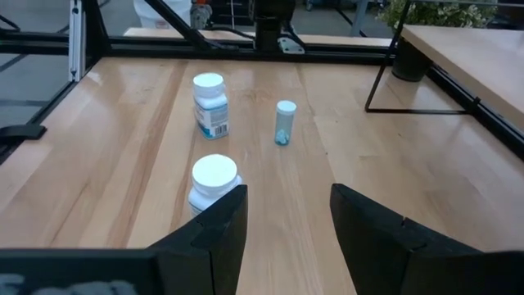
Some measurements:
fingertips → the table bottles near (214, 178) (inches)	5.2
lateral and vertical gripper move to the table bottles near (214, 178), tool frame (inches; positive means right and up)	[-2.1, -1.9]
